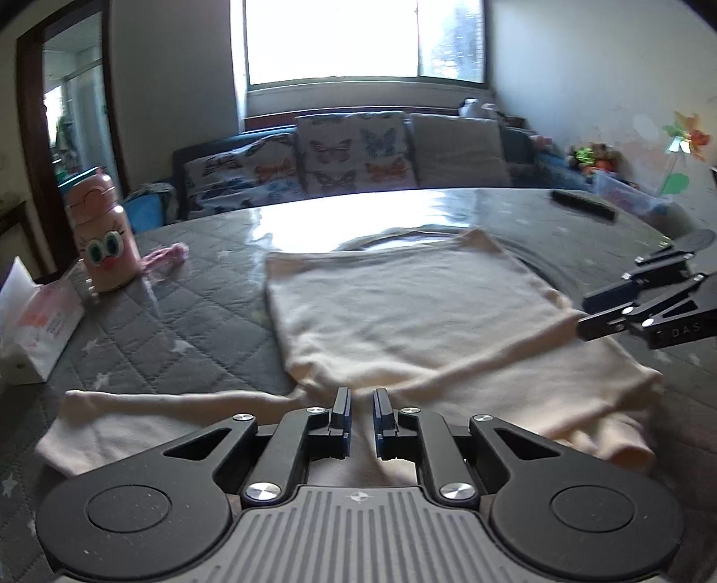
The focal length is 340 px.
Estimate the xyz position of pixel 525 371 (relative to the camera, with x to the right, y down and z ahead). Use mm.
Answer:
(121, 42, 223)

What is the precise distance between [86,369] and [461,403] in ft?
1.093

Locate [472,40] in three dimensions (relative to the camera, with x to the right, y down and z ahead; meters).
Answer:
(0.989, -2.437, 2.071)

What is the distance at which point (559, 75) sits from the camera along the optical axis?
1.540 m

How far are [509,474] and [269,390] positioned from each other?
192 mm

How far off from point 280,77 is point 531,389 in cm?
274.9

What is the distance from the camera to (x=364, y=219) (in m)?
0.482

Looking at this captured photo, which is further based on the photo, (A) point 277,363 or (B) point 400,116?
(B) point 400,116

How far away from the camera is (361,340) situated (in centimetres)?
26.6

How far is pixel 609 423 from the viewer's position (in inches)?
6.67

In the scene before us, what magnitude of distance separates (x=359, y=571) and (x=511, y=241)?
1.509 ft

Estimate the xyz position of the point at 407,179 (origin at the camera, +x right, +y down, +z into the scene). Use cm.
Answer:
(25.2, -74.9, 172.7)

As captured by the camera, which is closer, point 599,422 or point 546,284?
point 599,422

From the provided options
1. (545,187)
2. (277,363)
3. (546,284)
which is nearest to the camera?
(277,363)

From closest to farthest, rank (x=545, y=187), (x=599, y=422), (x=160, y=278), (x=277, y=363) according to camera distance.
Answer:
(x=599, y=422)
(x=277, y=363)
(x=160, y=278)
(x=545, y=187)

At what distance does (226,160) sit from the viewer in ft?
4.913

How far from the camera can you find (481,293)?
31.8 cm

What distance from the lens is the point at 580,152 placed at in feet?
5.074

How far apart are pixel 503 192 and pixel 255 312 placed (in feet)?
1.862

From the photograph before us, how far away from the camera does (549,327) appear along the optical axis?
0.821ft

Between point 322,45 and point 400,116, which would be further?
point 322,45

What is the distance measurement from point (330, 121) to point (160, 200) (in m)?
0.963

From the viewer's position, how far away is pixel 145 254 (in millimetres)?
436
